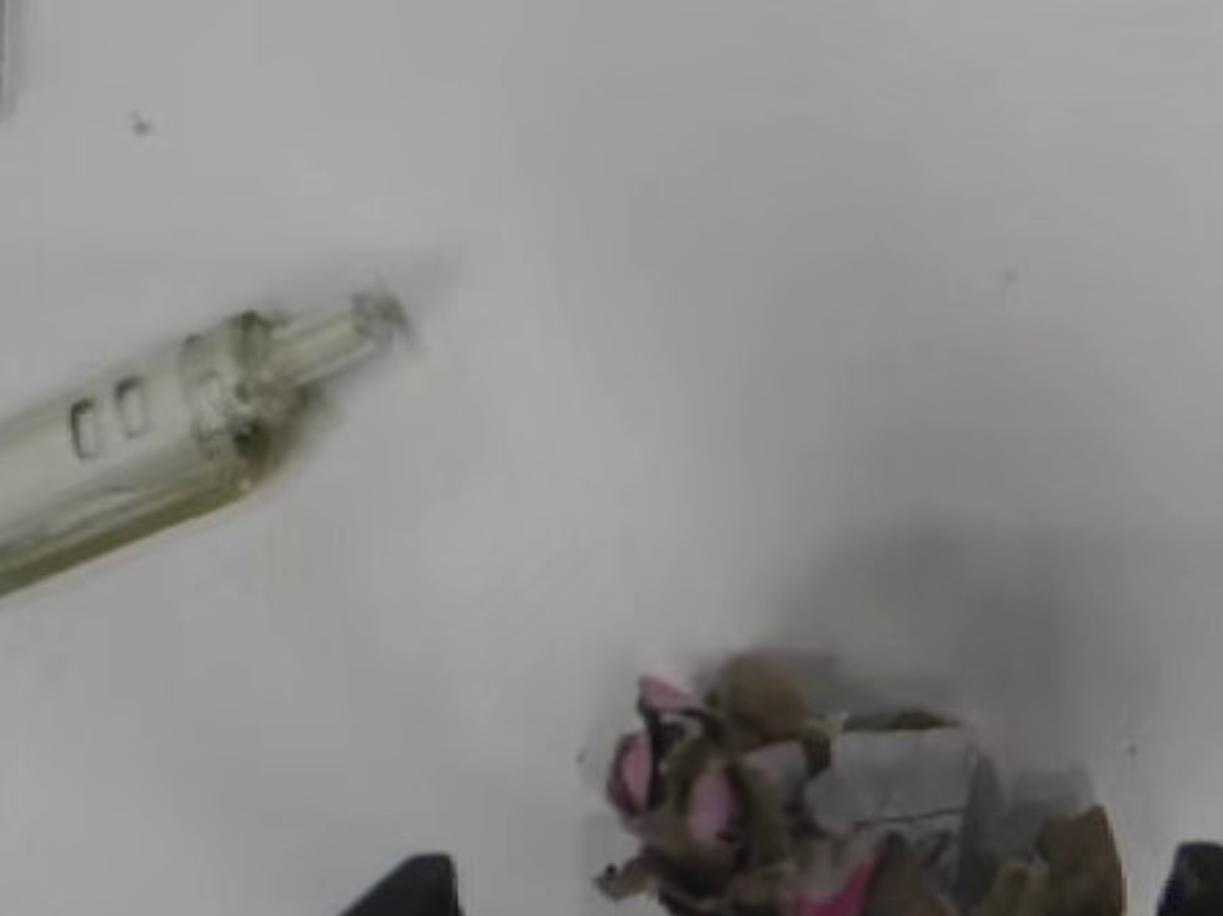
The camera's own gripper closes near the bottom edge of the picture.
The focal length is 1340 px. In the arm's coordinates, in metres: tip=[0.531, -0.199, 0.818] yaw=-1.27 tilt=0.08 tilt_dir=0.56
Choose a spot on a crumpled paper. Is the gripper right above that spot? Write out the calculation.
Crumpled paper: pixel (865, 878)
Spot straight below the gripper: (801, 841)
Gap right in the image ≈ 0.006 m
Gap up in the image ≈ -0.003 m
Image right, in the arm's axes = (cos(yaw), sin(yaw)) = (cos(-1.27), sin(-1.27)) = (0.296, -0.955)
Image up, in the arm's axes = (-sin(yaw), cos(yaw)) = (0.955, 0.296)
Move = gap right × image right + gap up × image up = 0.006 × (0.296, -0.955) + (-0.003) × (0.955, 0.296) = (-0.001, -0.007) m
Goal = tip + move = (0.531, -0.199) + (-0.001, -0.007) = (0.530, -0.206) m
Distance to move = √((-0.001)² + (-0.007)²) = 0.007 m
Lined up (within 0.02 m)? 0.007 < 0.02, so yes
